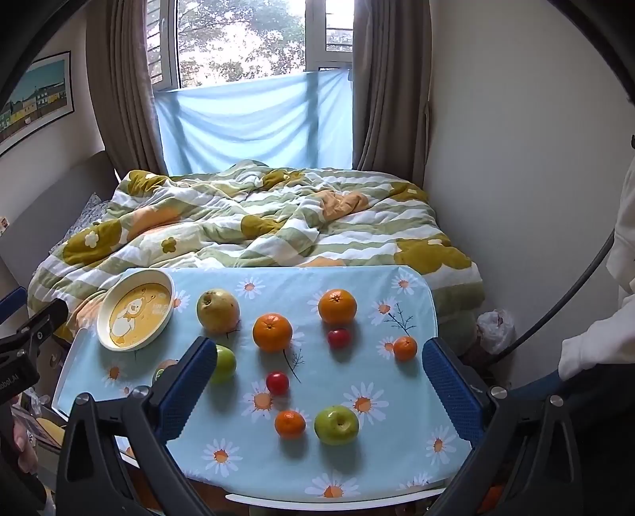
[request] Straight-line distance, the surface at x=469, y=412 to the surface at x=176, y=151? Give it in metres.
[reply] Roughly 1.886 metres.
[request] In this picture, how far from the camera is the surface at x=469, y=412? Give it in metres.
[reply] Looks like 0.063 metres.
[request] At what distance from the camera does the surface at x=176, y=151 appear? Give it in metres.
[reply] Roughly 1.351 metres from the viewpoint.
[request] Quick check: how far is the surface at x=224, y=193 from the surface at x=116, y=309? Give it in metres.
[reply] It comes to 0.771 metres.
[request] I'd like the distance from the camera to the surface at x=224, y=193. Give it in metres.
[reply] Close to 1.015 metres.
[request] How far is the surface at x=284, y=224 located from the surface at x=422, y=170? Give it in metres.
[reply] ~0.954 metres
[request] Distance of the surface at x=284, y=224 from camera < 0.57 metres?
[reply] No
[request] The surface at x=422, y=170 — depth? Give it in metres.
[reply] Looks like 1.258 metres.
